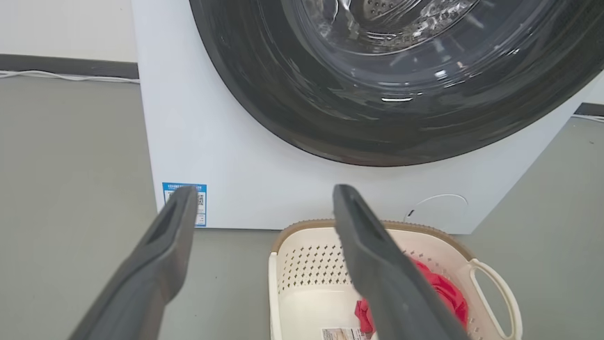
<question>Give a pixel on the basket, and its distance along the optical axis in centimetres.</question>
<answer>307,267, 54 cm</answer>
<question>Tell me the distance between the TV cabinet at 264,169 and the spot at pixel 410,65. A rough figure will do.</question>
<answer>I don't see any TV cabinet in this image.</answer>
